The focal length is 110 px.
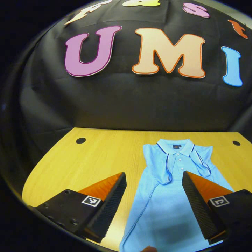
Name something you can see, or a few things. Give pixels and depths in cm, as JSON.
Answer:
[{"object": "table", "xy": [79, 164], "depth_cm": 37.7}, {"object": "shirt", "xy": [165, 196], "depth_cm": 22.8}]

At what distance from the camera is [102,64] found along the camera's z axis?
1.357ft

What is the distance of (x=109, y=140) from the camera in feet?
1.704

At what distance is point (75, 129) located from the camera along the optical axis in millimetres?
644

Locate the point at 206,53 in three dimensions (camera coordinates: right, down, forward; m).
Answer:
(0.330, -0.394, 0.307)

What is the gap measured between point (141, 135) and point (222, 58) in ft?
2.048

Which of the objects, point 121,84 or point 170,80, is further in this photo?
point 121,84

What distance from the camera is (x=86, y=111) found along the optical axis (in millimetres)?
565

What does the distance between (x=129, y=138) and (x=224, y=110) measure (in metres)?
0.543

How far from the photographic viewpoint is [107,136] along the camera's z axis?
555 millimetres

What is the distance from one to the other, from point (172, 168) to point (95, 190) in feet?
0.966

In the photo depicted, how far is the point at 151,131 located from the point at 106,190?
0.500 m

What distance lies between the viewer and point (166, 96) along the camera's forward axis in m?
0.457

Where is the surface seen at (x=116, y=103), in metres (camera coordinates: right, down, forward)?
(-0.050, -0.117, 0.517)

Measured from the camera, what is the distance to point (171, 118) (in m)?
0.511

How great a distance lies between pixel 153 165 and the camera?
33.9cm

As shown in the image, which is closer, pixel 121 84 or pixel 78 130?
pixel 121 84
